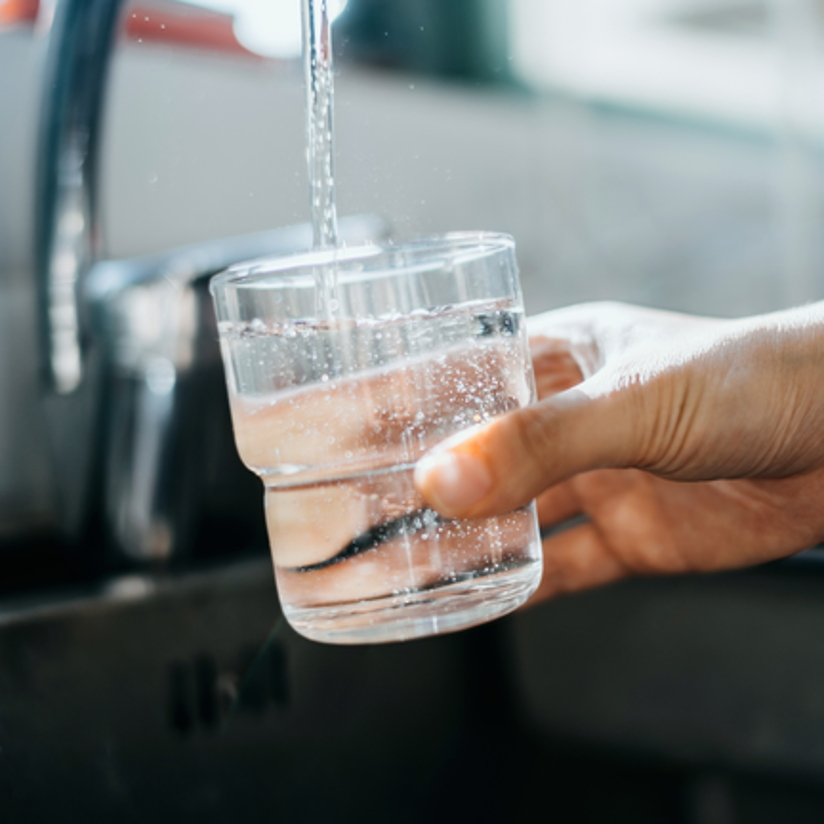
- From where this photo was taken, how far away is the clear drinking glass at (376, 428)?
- 36.5 centimeters
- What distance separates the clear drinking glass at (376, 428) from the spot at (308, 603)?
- 5.2 centimeters
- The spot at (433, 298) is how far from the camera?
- 36.9 centimeters
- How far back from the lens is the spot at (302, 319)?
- 36.8 centimeters
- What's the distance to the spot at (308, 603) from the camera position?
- 38.0 centimeters
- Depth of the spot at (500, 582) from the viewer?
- 38.4 centimeters
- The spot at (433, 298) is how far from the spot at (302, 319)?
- 3.4 centimeters
